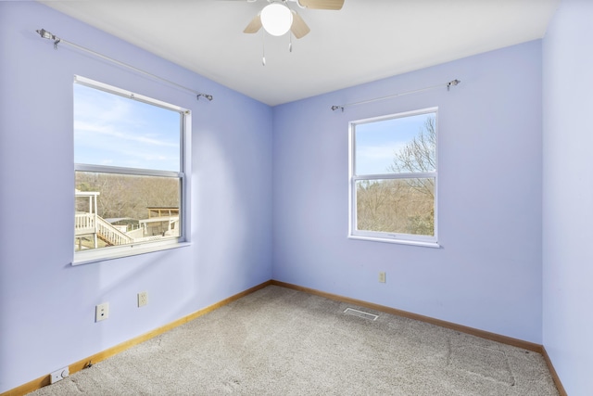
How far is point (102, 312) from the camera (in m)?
2.04
